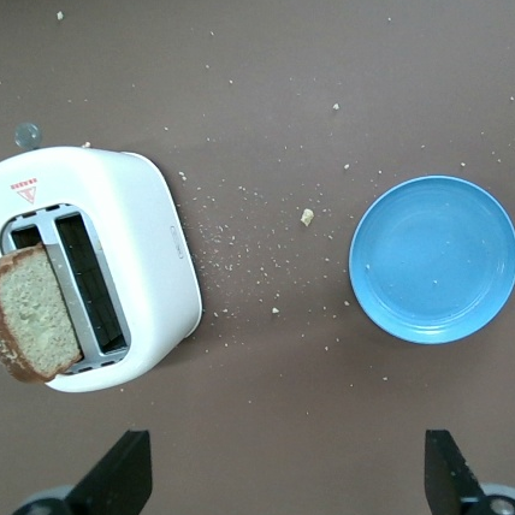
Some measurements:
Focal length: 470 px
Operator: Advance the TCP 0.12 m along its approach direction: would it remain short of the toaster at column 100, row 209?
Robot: yes
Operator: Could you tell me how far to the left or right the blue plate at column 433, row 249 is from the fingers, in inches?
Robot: right 5.8
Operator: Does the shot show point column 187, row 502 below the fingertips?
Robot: yes
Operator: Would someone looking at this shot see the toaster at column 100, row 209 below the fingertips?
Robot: no
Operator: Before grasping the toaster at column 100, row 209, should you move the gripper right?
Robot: no
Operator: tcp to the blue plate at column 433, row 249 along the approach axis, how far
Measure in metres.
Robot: 0.398
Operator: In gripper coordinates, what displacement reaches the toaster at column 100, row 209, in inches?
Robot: left 7.1, then up 3.5, then forward 9.7
